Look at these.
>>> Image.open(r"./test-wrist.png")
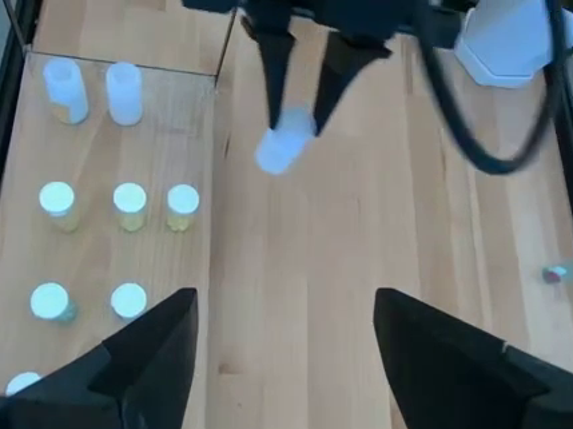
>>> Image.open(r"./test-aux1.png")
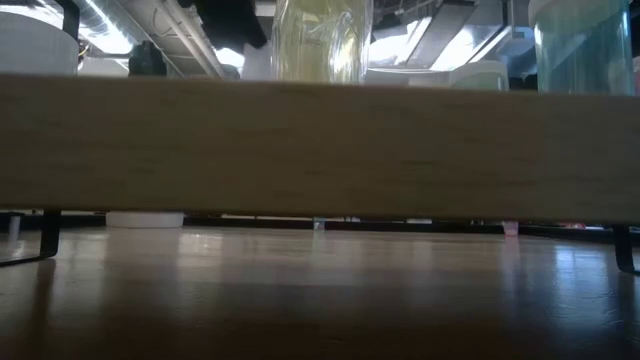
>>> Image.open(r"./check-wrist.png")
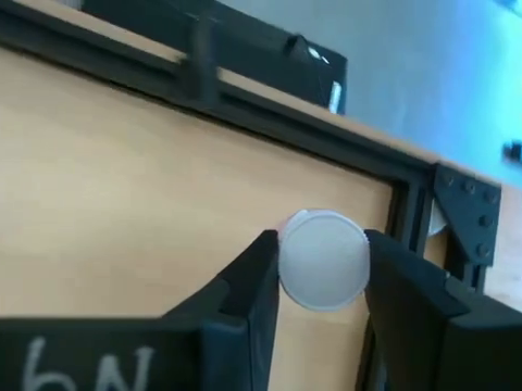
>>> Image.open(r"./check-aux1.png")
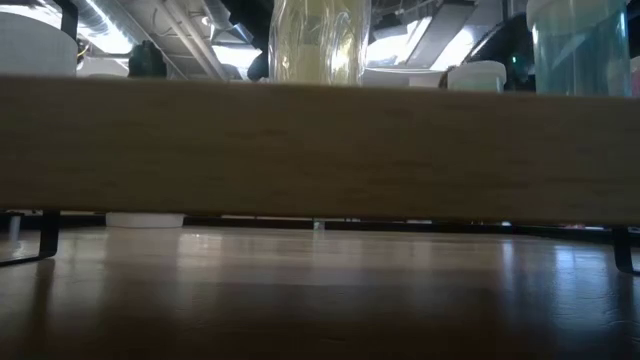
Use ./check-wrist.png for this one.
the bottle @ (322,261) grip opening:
25 mm
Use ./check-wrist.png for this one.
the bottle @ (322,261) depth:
92 mm
